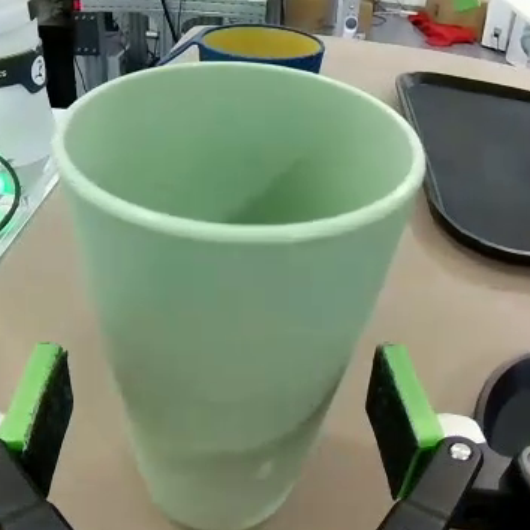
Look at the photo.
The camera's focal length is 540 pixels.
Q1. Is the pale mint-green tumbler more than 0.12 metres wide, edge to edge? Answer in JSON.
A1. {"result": false}

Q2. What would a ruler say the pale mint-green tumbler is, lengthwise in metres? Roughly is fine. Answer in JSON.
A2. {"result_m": 0.12}

